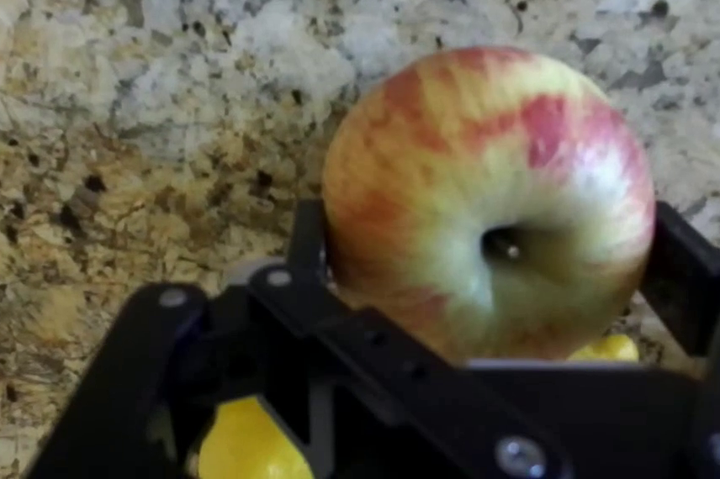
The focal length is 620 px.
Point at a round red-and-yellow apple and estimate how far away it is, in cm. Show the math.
Pixel: (489, 196)
Edges: (325, 212), (654, 196)
Size in pixels = sqrt((654 - 325)**2 + (212 - 196)**2) = 329 px
Actual size ~ 7.7 cm
Distance from the camera = focal length * actual size / size in pixels = 620 * 7.7 / 329 = 14.5 cm
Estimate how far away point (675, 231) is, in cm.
14.4
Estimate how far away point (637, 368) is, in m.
0.097
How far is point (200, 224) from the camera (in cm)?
21.7
